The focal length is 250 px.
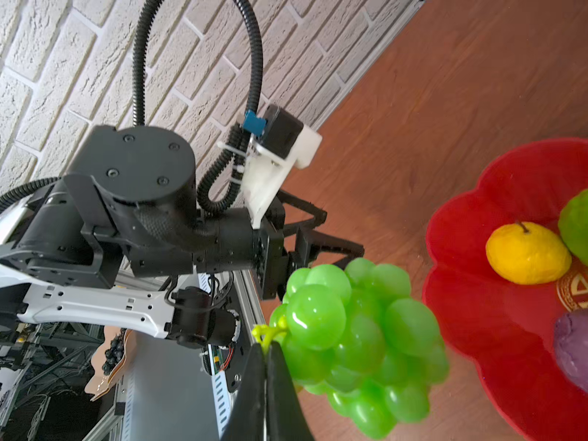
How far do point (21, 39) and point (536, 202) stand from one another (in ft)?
2.48

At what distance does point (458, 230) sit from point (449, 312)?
0.09 m

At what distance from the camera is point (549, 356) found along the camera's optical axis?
250mm

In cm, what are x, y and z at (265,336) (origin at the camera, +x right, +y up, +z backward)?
(-1.1, -4.1, -9.5)

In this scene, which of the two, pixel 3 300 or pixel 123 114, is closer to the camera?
pixel 3 300

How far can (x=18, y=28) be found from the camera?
1.151 ft

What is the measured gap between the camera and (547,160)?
0.27 metres

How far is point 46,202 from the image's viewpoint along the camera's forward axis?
6.80 inches

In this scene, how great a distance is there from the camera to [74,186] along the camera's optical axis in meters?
0.13

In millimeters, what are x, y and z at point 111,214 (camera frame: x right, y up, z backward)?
(-112, 4, -139)

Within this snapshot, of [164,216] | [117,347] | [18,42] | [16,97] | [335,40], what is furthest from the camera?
[117,347]

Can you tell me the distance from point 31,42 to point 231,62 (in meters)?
0.35

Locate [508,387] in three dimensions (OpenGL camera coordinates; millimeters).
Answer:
(173, -127, -229)

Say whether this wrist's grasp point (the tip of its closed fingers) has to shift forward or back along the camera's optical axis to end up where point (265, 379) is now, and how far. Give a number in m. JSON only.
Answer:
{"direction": "back", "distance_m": 0.020}

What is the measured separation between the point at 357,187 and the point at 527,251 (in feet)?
0.82

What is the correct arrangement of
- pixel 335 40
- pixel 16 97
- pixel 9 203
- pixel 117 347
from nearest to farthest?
pixel 9 203, pixel 16 97, pixel 335 40, pixel 117 347

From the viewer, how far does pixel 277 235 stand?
0.654 ft

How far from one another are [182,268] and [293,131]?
0.14 meters

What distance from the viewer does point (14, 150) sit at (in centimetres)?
43.3

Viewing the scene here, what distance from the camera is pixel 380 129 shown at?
1.593 ft

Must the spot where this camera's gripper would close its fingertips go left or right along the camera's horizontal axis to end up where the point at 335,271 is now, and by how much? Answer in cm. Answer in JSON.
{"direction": "right", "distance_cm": 2.9}

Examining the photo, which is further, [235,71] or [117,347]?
[117,347]

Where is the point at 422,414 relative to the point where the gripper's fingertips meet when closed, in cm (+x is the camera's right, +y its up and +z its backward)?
(6.2, -2.3, -1.1)

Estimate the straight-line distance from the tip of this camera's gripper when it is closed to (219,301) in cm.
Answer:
45.2

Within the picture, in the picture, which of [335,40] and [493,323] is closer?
[493,323]

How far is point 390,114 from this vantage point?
1.592ft

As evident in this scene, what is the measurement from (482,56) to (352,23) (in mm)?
304
